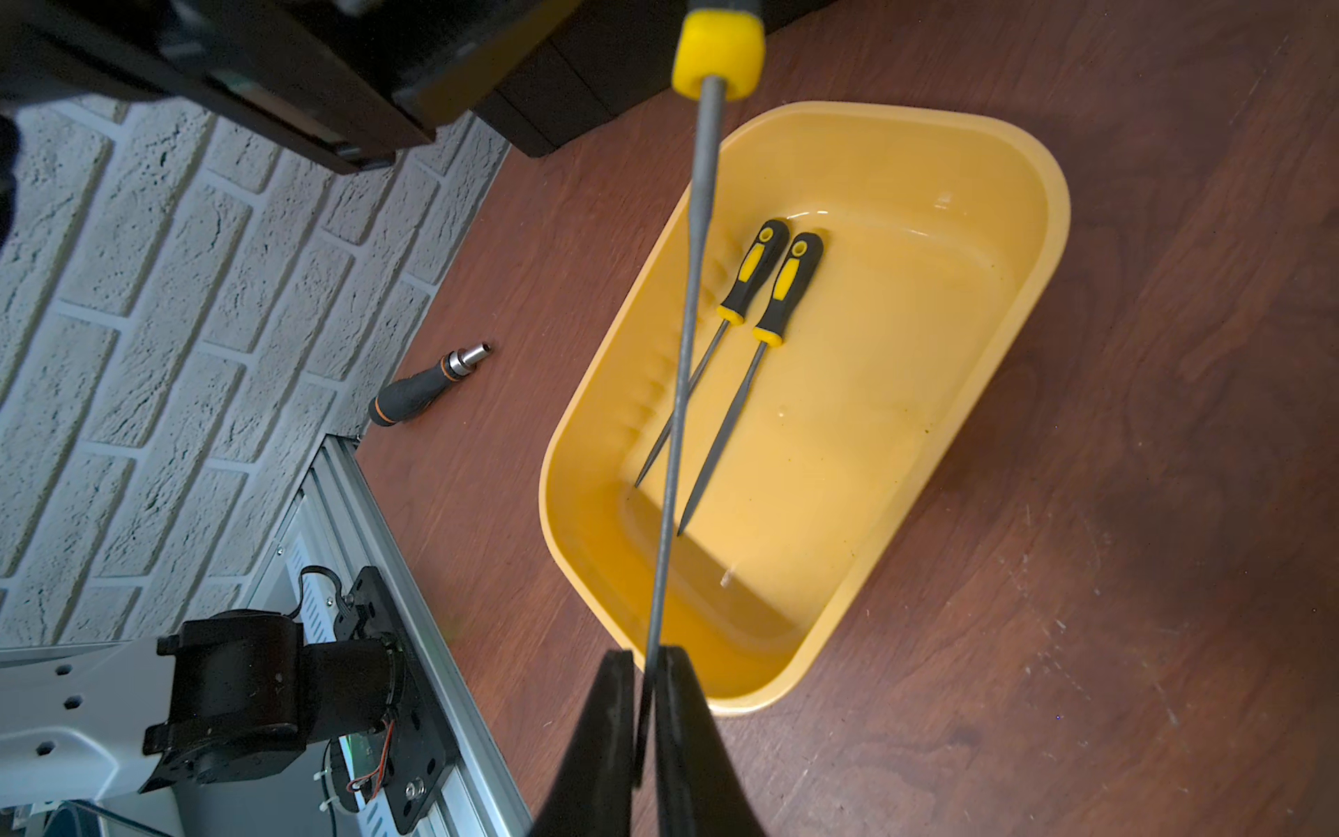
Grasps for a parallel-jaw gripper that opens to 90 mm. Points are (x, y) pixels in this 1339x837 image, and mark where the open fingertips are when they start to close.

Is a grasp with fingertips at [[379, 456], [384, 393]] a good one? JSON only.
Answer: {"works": false, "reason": "misses"}

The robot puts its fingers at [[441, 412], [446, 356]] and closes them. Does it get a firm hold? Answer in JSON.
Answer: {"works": true}

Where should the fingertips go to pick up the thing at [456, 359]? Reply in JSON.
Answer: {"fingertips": [[430, 425], [432, 359]]}

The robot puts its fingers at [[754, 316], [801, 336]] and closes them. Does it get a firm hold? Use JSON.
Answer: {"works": true}

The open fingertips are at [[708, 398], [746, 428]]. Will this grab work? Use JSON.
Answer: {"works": false, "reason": "slips"}

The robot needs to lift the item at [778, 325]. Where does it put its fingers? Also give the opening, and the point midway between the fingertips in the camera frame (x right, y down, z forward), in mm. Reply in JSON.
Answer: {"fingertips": [[758, 312], [802, 334]], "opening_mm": 31, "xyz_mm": [75, -47, 267]}

